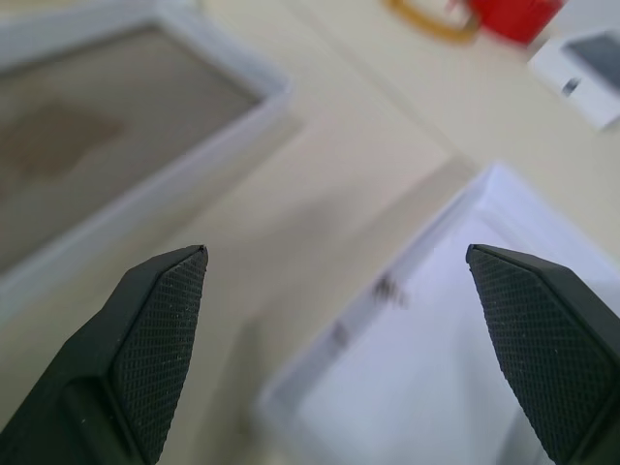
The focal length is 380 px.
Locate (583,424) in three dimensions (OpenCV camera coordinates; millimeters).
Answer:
(46, 32, 62)

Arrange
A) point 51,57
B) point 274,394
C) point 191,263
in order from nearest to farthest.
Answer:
point 191,263 → point 274,394 → point 51,57

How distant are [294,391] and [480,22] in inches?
16.64

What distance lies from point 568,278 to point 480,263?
0.03m

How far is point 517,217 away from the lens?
8.52 inches

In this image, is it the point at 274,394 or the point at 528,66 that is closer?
the point at 274,394

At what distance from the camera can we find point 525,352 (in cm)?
7.7

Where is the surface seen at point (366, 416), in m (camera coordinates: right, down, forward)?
(0.022, 0.064, 0.133)

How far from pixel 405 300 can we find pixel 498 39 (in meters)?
0.35

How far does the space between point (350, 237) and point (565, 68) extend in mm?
327

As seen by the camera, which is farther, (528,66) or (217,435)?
(528,66)

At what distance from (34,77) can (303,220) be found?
0.14 metres

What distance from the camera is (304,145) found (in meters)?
0.20

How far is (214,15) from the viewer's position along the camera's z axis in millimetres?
234

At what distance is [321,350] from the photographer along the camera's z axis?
0.460 feet

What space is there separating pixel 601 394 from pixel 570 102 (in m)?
0.39

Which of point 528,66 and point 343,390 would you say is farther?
point 528,66

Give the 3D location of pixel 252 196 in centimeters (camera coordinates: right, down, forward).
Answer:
(-2.4, -1.6, 17.3)

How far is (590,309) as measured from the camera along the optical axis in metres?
0.07

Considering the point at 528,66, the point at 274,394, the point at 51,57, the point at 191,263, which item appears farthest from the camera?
the point at 528,66

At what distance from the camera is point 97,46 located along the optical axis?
0.19m

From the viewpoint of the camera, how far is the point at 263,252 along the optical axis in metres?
0.16

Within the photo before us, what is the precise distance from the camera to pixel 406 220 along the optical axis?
196 mm
